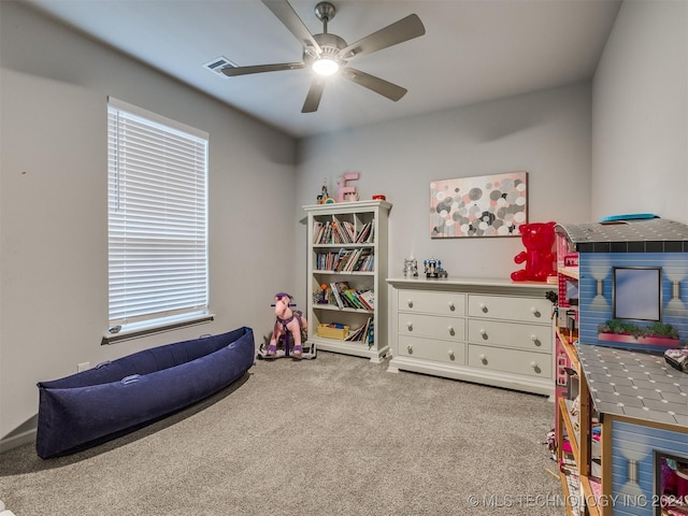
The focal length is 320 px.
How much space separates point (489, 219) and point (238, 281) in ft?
8.26

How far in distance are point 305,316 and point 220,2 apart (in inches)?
123

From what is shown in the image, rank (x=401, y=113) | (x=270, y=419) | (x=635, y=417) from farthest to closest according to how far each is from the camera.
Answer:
(x=401, y=113) → (x=270, y=419) → (x=635, y=417)

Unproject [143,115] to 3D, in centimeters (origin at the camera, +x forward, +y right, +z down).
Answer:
(243, -152, -108)

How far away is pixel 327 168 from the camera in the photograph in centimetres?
385

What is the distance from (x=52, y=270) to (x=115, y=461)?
3.90 ft

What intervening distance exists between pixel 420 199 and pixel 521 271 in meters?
1.20

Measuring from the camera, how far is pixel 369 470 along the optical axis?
5.29ft

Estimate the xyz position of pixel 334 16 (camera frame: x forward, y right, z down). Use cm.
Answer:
(187, -5, -141)

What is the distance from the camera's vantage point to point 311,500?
4.65 feet

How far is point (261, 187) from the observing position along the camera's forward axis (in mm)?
3541

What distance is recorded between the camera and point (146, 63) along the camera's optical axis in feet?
7.93

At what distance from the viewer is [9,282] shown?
1.80 meters

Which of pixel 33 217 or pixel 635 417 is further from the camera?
pixel 33 217

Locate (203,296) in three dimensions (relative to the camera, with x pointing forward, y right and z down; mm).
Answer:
(2936, -1282, 349)

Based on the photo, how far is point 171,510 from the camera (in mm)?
1362

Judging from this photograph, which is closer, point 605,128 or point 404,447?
point 404,447

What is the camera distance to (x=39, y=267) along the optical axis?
1.91 metres

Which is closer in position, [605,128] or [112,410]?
[112,410]

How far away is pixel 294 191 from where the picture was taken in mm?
4035

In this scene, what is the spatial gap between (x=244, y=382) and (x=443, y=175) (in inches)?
105

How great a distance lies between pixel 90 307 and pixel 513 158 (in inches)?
140

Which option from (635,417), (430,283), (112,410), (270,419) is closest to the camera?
(635,417)
